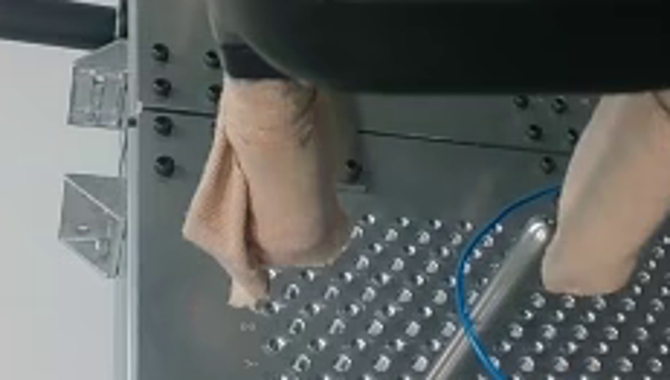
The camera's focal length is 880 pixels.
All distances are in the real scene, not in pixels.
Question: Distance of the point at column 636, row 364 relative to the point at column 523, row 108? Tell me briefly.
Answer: roughly 0.20 m

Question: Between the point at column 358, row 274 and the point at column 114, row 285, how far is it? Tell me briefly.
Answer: Looks like 0.12 m.

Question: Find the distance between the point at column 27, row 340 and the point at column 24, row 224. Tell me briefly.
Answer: It comes to 0.07 m.

